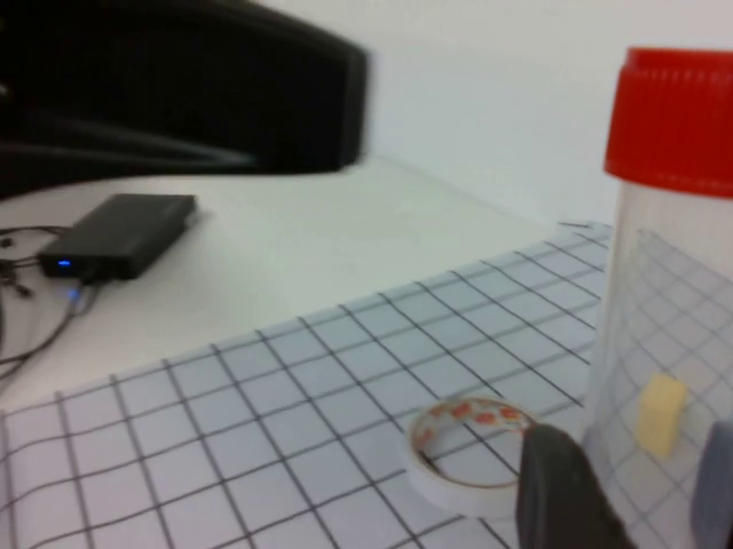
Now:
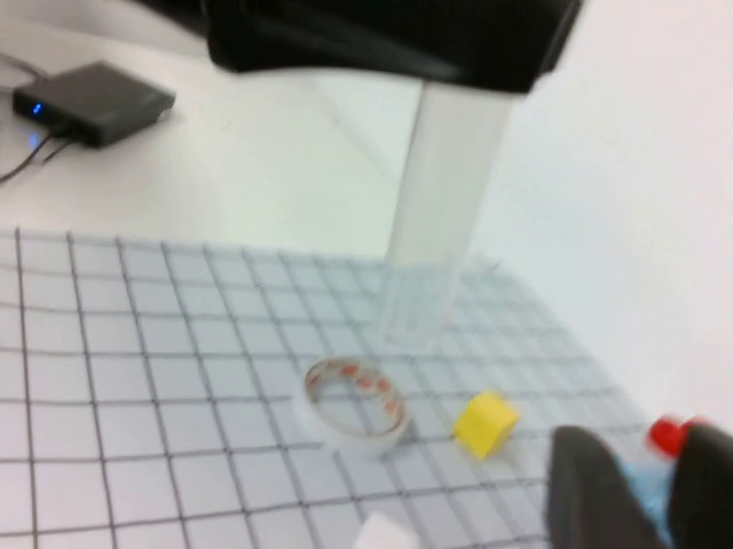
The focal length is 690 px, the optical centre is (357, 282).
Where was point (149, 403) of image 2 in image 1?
[241, 539]
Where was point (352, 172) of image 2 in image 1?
[398, 194]
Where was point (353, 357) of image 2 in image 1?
[459, 394]
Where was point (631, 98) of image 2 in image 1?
out of view
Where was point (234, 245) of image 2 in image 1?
[292, 319]
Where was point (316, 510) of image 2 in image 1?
out of view
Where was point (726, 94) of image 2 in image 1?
out of view
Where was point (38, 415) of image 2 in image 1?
out of view
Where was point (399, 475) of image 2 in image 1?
hidden
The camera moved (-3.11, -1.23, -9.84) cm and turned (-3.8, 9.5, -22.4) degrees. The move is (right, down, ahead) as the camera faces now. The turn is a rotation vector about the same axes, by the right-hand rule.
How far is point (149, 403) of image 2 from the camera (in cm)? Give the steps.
Match in image 1: (241, 539)
Lens distortion: small
Without the rotation = (241, 539) rotated by (3.8, -9.5, 22.4) degrees = (40, 414)
Shift in x = 40 - 149 = -109 px
Pixels from centre = 40 - 357 = -317 px
Depth = (focal length · move right - pixels from centre · move ahead) / shift = (690 · (-3.11) - (-317) · (-9.84)) / (-109) = (-2145.9 - 3119.28) / (-109) = -5265.18 / (-109) = 48.3 cm
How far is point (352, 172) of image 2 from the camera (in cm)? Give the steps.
Match in image 1: (398, 194)
Lens distortion: small
Without the rotation = (398, 194) rotated by (3.8, -9.5, 22.4) degrees = (326, 148)
Shift in x = 326 - 352 = -26 px
Pixels from centre = 326 - 357 = -31 px
Depth = (focal length · move right - pixels from centre · move ahead) / shift = (690 · (-3.11) - (-31) · (-9.84)) / (-26) = (-2145.9 - 305.04) / (-26) = -2450.94 / (-26) = 94.3 cm
